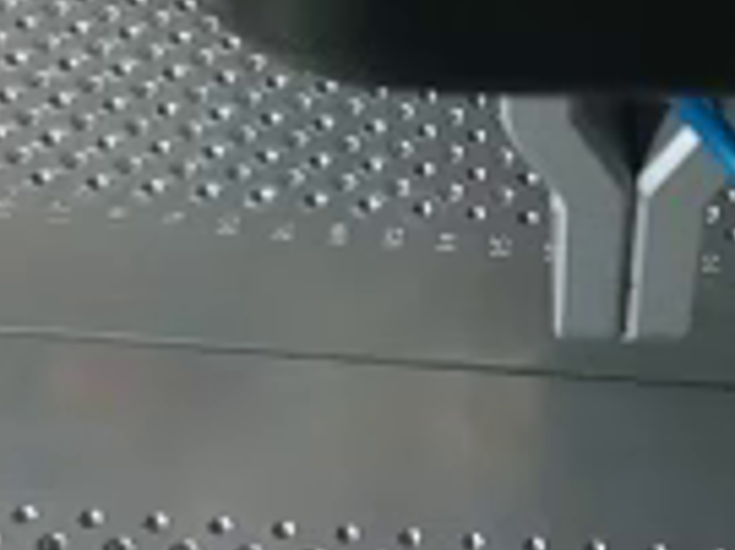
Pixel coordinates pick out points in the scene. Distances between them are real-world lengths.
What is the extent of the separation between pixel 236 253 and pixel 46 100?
0.10 m

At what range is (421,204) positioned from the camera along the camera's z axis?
61.9cm

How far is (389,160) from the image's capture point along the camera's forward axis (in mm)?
632

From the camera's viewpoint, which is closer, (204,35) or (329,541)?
(329,541)

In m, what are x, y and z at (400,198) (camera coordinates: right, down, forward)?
(0.012, -0.029, 0.619)

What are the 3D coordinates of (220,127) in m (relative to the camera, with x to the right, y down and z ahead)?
(-0.056, -0.056, 0.636)

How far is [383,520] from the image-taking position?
53.3 centimetres

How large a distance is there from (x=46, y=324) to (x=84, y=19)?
5.97 inches

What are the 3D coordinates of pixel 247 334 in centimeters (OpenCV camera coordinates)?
(-4.1, 2.1, 57.6)

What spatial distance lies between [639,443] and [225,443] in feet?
0.45

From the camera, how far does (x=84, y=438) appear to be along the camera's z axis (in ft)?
1.79

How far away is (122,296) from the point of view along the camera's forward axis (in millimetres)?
583

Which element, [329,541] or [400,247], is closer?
[329,541]

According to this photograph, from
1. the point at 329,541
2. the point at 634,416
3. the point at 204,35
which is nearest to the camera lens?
the point at 329,541

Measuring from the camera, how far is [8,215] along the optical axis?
0.60 metres

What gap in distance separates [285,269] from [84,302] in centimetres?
7.0

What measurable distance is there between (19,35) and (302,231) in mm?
146

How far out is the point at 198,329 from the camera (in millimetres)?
576

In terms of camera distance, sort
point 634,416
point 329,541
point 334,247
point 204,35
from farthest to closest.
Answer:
point 204,35 → point 334,247 → point 634,416 → point 329,541

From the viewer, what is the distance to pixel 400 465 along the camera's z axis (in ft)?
1.79

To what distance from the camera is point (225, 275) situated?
592mm

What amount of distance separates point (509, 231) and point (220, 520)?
6.26 inches
